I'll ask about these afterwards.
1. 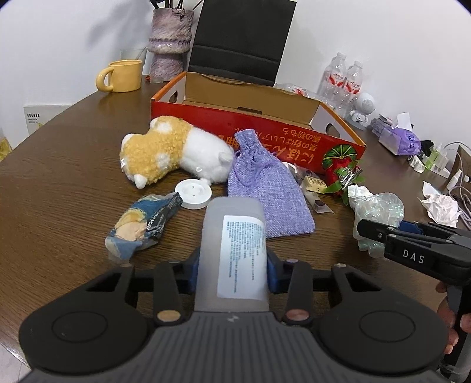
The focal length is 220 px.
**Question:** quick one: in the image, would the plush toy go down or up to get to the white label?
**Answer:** down

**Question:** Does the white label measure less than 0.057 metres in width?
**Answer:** Yep

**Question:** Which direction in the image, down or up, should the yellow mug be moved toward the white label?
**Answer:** down

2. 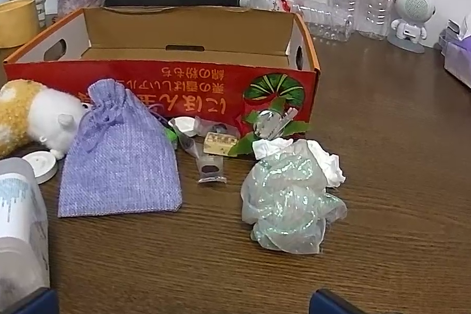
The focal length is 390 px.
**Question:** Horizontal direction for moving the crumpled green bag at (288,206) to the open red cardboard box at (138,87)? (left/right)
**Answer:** left

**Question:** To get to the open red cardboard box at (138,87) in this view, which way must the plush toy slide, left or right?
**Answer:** right

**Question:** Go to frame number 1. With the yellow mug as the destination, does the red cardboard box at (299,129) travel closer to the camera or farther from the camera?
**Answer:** farther

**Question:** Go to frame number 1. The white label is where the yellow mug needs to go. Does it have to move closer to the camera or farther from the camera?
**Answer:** closer

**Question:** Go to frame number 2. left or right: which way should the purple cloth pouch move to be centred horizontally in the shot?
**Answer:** right

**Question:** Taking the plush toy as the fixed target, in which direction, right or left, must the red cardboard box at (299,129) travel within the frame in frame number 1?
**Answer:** left

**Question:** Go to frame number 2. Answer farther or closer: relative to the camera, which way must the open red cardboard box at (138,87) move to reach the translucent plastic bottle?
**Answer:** closer

